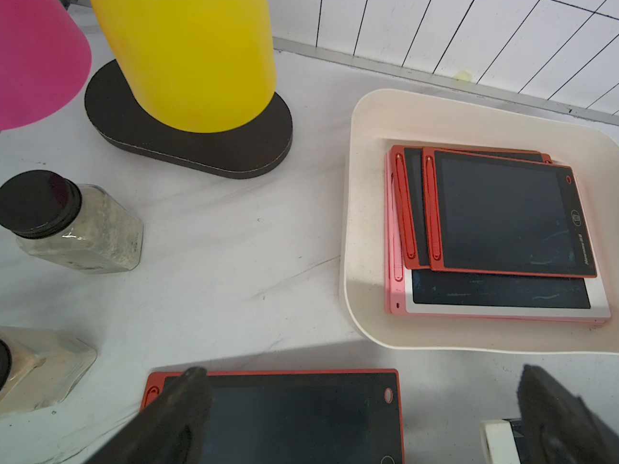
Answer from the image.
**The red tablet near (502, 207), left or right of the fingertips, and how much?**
18.6 cm right

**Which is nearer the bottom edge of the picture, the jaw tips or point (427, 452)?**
point (427, 452)

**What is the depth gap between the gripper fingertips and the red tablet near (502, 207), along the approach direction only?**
29.7 cm

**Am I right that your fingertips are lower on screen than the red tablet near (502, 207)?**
yes

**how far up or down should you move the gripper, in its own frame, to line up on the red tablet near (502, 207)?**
10.7 cm down

